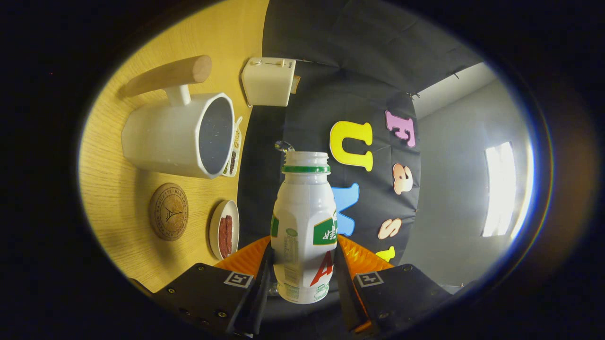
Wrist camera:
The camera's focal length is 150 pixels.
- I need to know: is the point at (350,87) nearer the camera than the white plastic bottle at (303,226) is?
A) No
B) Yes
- A
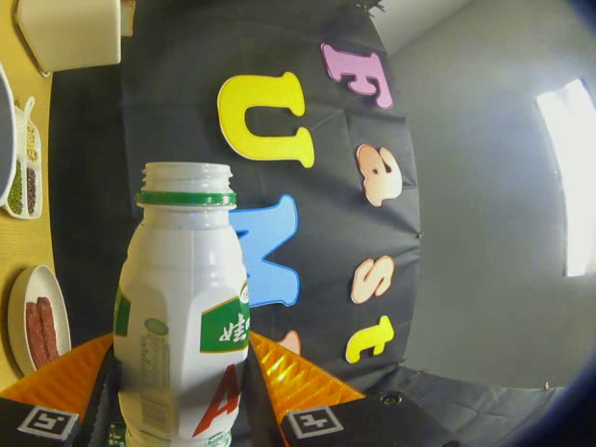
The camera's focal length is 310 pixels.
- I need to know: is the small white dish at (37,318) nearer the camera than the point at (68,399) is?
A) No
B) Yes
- A
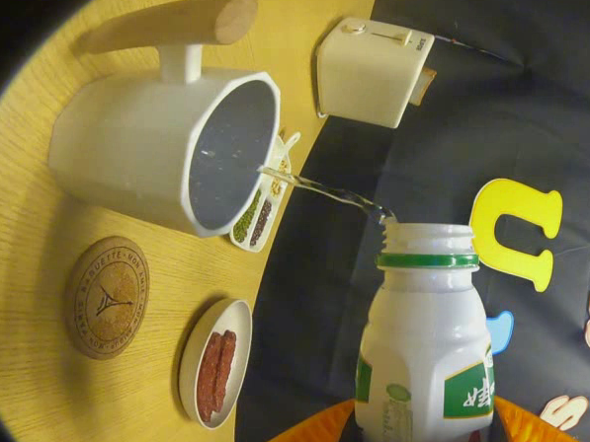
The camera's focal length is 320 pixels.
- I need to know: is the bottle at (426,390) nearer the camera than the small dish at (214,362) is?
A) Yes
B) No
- A
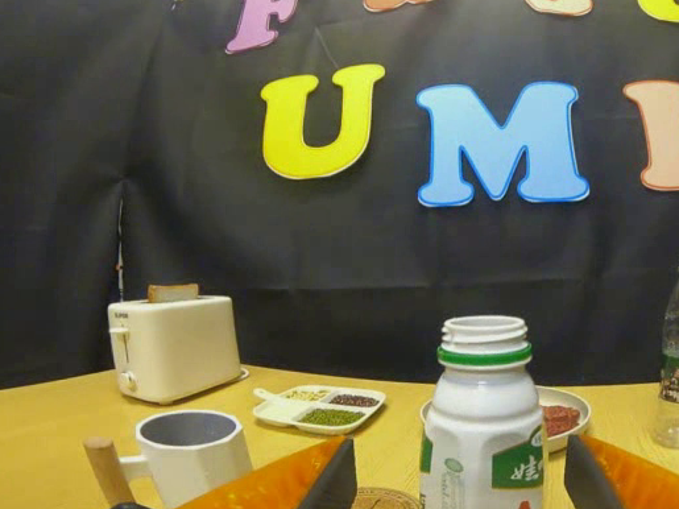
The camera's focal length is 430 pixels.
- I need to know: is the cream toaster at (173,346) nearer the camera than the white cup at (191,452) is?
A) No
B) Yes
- A
